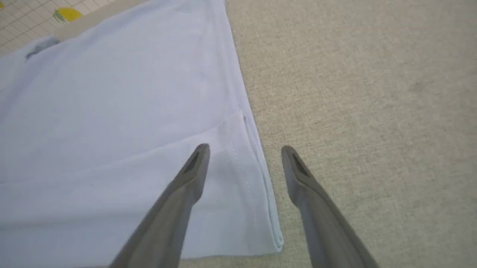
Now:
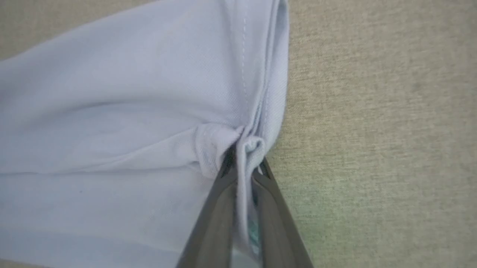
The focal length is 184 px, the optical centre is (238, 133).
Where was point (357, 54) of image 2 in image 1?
[282, 72]
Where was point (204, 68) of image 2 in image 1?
[188, 91]
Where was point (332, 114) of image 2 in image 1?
[272, 107]
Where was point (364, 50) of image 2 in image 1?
[286, 69]
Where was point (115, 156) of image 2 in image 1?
[124, 154]
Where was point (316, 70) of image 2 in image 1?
[258, 84]
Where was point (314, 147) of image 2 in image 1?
[262, 129]
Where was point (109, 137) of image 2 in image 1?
[121, 142]
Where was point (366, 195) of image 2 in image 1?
[304, 157]
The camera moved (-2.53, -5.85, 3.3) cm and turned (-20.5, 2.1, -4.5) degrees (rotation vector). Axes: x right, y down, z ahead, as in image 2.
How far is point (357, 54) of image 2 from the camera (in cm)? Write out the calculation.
Match in image 1: (282, 72)
Lens distortion: small
Without the rotation = (282, 72) rotated by (20.5, -2.1, 4.5) degrees = (292, -9)
Disparity in x = 292 - 357 = -65 px
Pixels from centre = 292 - 238 = 54 px
Depth = (focal length * move right - pixels from centre * move ahead) / disparity = (184 * (-2.53) - 54 * 3.3) / (-65) = (-465.52 - 178.2) / (-65) = -643.72 / (-65) = 9.9 cm
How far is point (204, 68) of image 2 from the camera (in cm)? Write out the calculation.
Match in image 1: (188, 91)
Lens distortion: small
Without the rotation = (188, 91) rotated by (20.5, -2.1, 4.5) degrees = (178, 6)
Disparity in y = 6 - 68 = -62 px
Pixels from centre = 6 - 133 = -127 px
Depth = (focal length * move down - pixels from centre * move ahead) / disparity = (184 * (-5.85) - (-127) * 3.3) / (-62) = (-1076.4 - (-419.1)) / (-62) = -657.3 / (-62) = 10.6 cm
